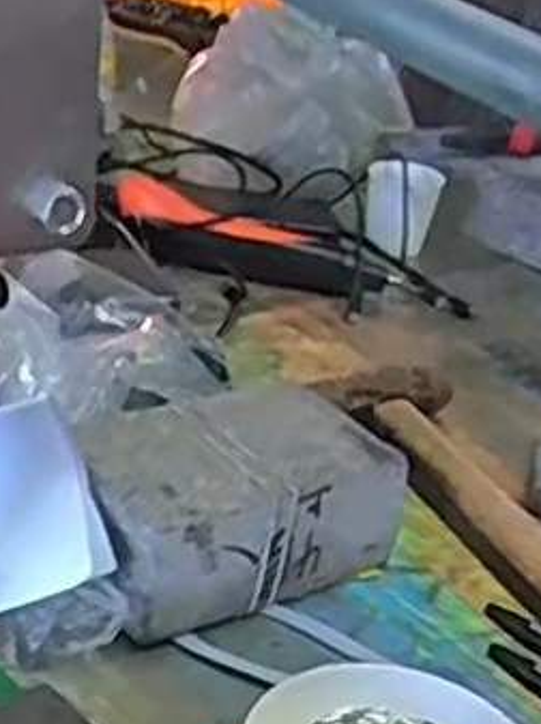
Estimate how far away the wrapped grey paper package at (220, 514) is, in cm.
62.1
